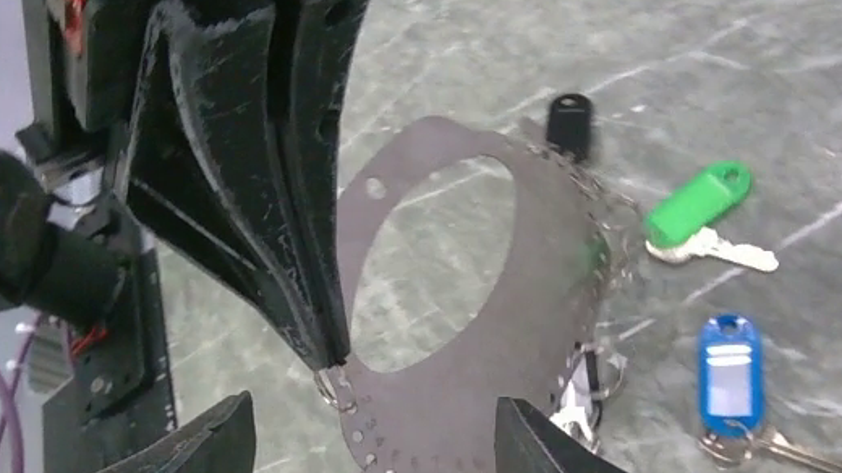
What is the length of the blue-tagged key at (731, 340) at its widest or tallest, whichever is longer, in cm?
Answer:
Around 4.9 centimeters.
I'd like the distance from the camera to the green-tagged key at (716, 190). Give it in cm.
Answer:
Around 29.6 centimeters.
